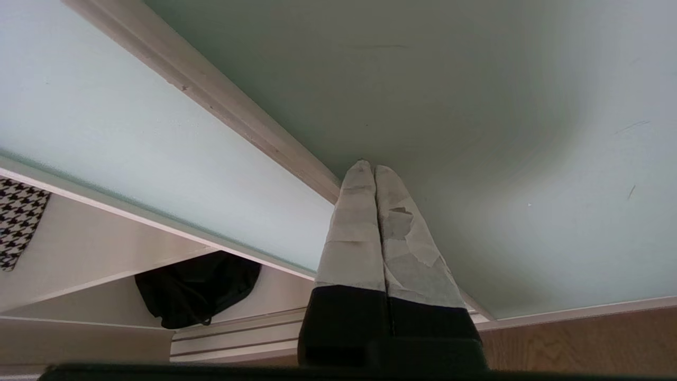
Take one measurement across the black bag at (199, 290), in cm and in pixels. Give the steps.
Physical size ≈ 32.8 cm
Edges: (147, 306), (258, 274)
Size in the image = sqrt((258 - 147)^2 + (306 - 274)^2) = 116 px
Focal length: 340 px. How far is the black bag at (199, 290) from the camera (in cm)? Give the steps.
Depth = focal length * physical size / size in the image = 340 * 32.8 / 116 = 96.1 cm
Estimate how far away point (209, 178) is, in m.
0.202
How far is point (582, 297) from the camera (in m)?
0.541
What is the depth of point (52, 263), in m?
0.620
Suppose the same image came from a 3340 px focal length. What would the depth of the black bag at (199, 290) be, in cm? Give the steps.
Depth = focal length * physical size / size in the image = 3340 * 32.8 / 116 = 944.4 cm
